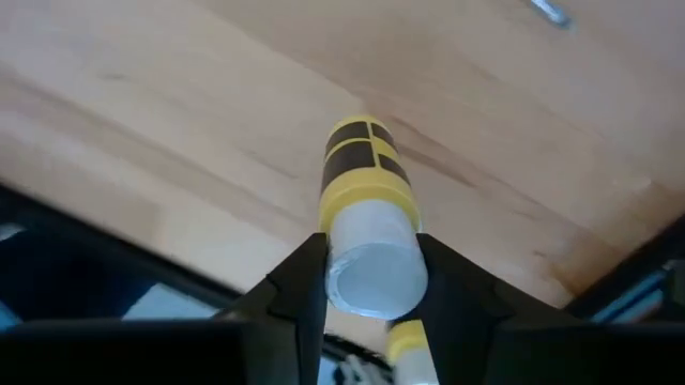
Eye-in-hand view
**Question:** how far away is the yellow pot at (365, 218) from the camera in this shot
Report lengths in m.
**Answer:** I'd say 0.093 meters.

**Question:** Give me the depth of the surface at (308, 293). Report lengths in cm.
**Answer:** Estimated at 7.0 centimeters.

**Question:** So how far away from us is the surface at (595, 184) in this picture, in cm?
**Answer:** It's about 21.4 centimeters away.

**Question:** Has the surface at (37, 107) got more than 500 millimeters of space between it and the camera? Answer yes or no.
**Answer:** no

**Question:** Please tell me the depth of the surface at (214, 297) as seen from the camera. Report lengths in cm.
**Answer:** 28.9 centimeters, roughly.

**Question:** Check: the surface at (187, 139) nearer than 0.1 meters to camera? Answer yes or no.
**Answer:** no

